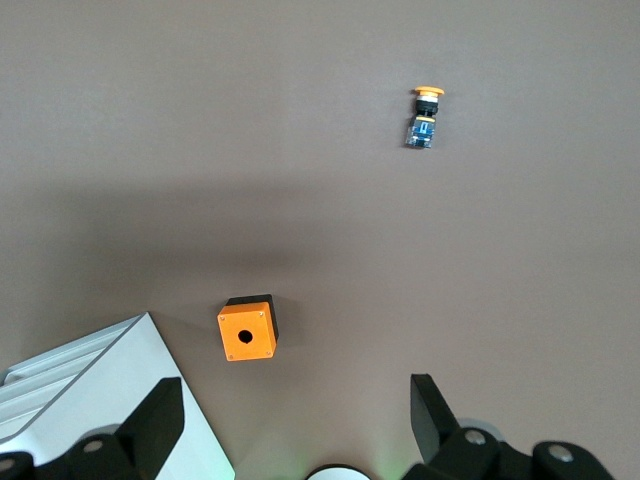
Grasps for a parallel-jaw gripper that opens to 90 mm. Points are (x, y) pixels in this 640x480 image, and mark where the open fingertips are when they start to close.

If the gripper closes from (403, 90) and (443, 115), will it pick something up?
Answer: Yes

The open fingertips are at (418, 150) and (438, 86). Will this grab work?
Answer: Yes

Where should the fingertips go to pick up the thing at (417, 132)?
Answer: [[405, 114], [440, 121]]

